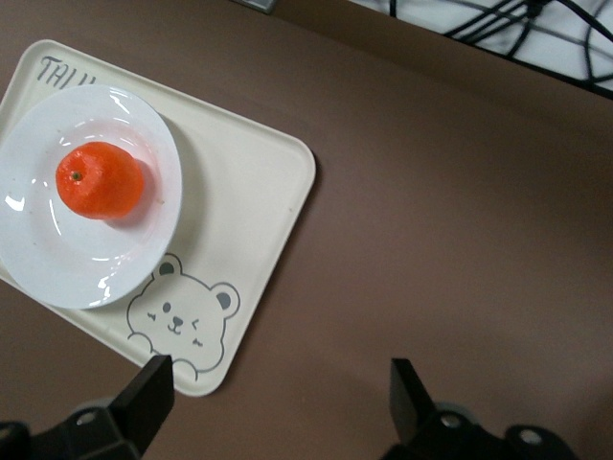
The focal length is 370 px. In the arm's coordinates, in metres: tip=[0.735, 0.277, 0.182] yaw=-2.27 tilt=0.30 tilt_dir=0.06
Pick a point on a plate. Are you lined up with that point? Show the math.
Plate: pixel (71, 261)
Where the gripper would land: (337, 315)
Gap right in the picture ≈ -0.278 m
Gap up in the picture ≈ 0.055 m
Picture right, in the arm's axes = (cos(yaw), sin(yaw)) = (cos(-2.27), sin(-2.27)) = (-0.644, -0.765)
Picture up, in the arm's axes = (-sin(yaw), cos(yaw)) = (0.765, -0.644)
Move = gap right * picture right + gap up * picture up = -0.278 * (-0.644, -0.765) + 0.055 * (0.765, -0.644) = (0.221, 0.177) m
Target = tip + move = (0.735, 0.277) + (0.221, 0.177) = (0.956, 0.454) m
Length of the move = sqrt(0.221^2 + 0.177^2) = 0.283 m
Lined up (within 0.02 m)? 0.283 >= 0.02, so no
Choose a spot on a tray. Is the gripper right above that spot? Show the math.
Tray: pixel (247, 172)
Where the gripper would land: (337, 315)
Gap right in the picture ≈ -0.086 m
Gap up in the picture ≈ 0.139 m
Picture right, in the arm's axes = (cos(yaw), sin(yaw)) = (cos(-2.27), sin(-2.27)) = (-0.644, -0.765)
Picture up, in the arm's axes = (-sin(yaw), cos(yaw)) = (0.765, -0.644)
Move = gap right * picture right + gap up * picture up = -0.086 * (-0.644, -0.765) + 0.139 * (0.765, -0.644) = (0.162, -0.024) m
Target = tip + move = (0.735, 0.277) + (0.162, -0.024) = (0.897, 0.253) m
Length of the move = sqrt(0.162^2 + (-0.024)^2) = 0.164 m
Lined up (within 0.02 m)? 0.164 >= 0.02, so no
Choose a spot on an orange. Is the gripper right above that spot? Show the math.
Orange: pixel (99, 176)
Where the gripper would land: (337, 315)
Gap right in the picture ≈ -0.203 m
Gap up in the picture ≈ 0.128 m
Picture right, in the arm's axes = (cos(yaw), sin(yaw)) = (cos(-2.27), sin(-2.27)) = (-0.644, -0.765)
Picture up, in the arm's axes = (-sin(yaw), cos(yaw)) = (0.765, -0.644)
Move = gap right * picture right + gap up * picture up = -0.203 * (-0.644, -0.765) + 0.128 * (0.765, -0.644) = (0.229, 0.073) m
Target = tip + move = (0.735, 0.277) + (0.229, 0.073) = (0.964, 0.350) m
Length of the move = sqrt(0.229^2 + 0.073^2) = 0.240 m
Lined up (within 0.02 m)? 0.240 >= 0.02, so no
